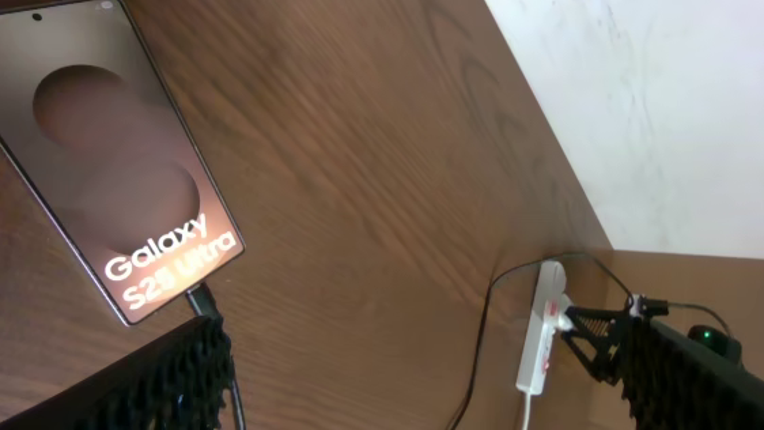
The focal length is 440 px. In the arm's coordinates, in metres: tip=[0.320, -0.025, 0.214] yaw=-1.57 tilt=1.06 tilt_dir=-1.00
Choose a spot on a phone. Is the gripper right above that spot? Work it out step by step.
Phone: at (98, 146)
Where the gripper would land: (63, 257)
Error right in the picture ≈ 0.009 m
Error up in the picture ≈ 0.057 m
Picture right, in the arm's axes = (cos(yaw), sin(yaw)) = (cos(-1.57), sin(-1.57)) = (0.001, -1.000)
Picture up, in the arm's axes = (-sin(yaw), cos(yaw)) = (1.000, 0.001)
Move = error right × picture right + error up × picture up = 0.009 × (0.001, -1.000) + 0.057 × (1.000, 0.001) = (0.057, -0.009) m
New position = tip + move = (0.320, -0.025) + (0.057, -0.009) = (0.377, -0.034) m
Length of the move = √(0.057² + (-0.009)²) = 0.058 m
Lined up (within 0.02 m)? 0.058 ≥ 0.02, so no
